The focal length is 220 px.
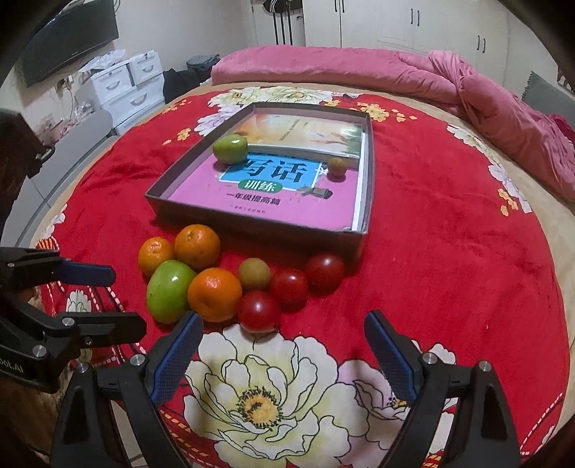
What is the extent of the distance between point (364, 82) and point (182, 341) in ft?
2.594

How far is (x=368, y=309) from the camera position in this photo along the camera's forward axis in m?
0.151

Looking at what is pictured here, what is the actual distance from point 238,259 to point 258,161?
14.8 cm

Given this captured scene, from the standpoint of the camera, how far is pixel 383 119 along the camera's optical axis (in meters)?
0.337

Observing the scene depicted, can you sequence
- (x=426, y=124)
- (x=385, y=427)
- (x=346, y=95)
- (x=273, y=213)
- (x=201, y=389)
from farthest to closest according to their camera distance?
1. (x=346, y=95)
2. (x=426, y=124)
3. (x=273, y=213)
4. (x=201, y=389)
5. (x=385, y=427)

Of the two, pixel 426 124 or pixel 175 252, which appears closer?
pixel 175 252

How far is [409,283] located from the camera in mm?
158

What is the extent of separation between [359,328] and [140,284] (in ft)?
0.652

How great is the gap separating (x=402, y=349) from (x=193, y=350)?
0.098 metres

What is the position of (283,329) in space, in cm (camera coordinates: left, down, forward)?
(0.1, 5.6, 15.4)

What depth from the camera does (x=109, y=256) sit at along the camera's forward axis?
0.643 ft

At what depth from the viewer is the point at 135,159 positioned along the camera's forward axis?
1.047 ft

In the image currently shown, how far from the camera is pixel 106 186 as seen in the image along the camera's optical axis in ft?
0.961

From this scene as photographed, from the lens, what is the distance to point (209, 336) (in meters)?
0.154

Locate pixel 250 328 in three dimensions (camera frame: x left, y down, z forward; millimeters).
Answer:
(24, 53, 145)

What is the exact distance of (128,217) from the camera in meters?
0.228

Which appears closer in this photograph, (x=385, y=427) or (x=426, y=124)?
(x=385, y=427)

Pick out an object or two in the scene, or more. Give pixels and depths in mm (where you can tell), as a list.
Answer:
- pink quilt (395, 72)
- small brownish-green fruit (254, 274): 164 mm
- big green fruit (170, 291): 152 mm
- small brownish fruit (337, 166): 233 mm
- grey shallow box (252, 223): 175 mm
